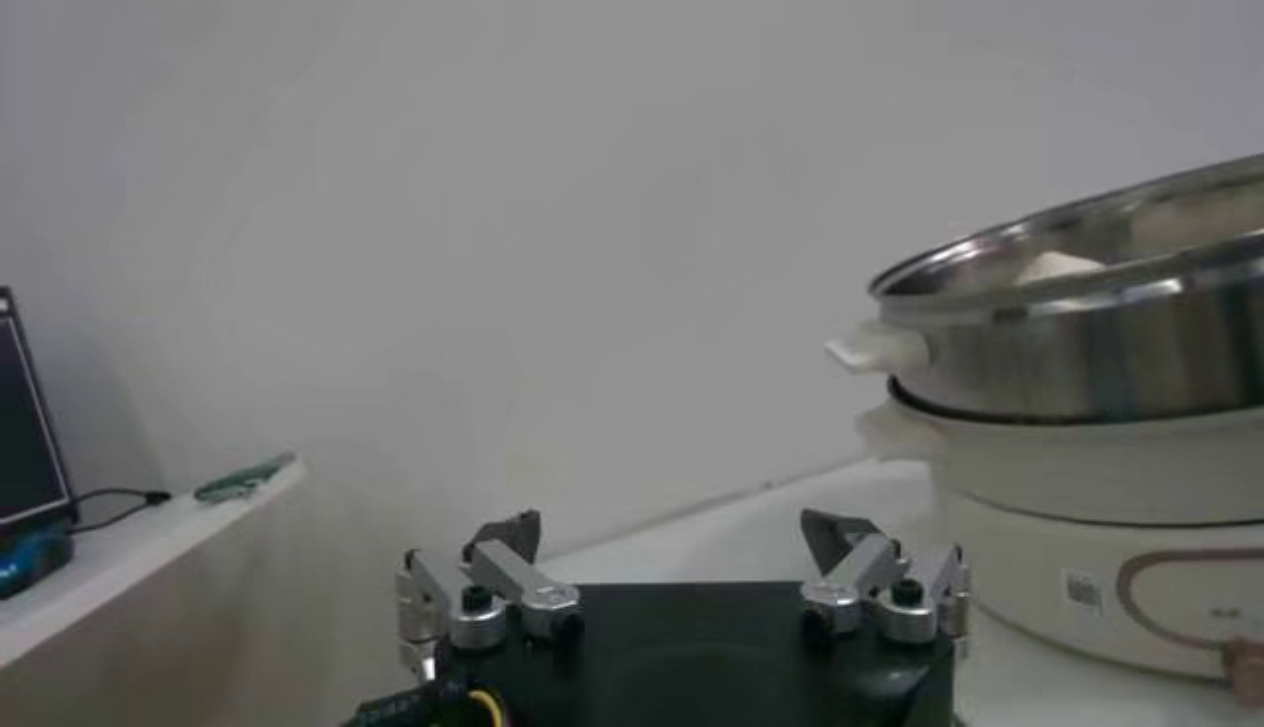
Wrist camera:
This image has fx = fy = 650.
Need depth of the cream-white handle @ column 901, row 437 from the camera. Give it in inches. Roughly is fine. 16
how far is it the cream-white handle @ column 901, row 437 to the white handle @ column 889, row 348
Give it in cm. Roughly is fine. 6
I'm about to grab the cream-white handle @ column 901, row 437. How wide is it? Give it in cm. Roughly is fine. 3
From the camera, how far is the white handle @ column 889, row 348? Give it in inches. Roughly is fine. 15
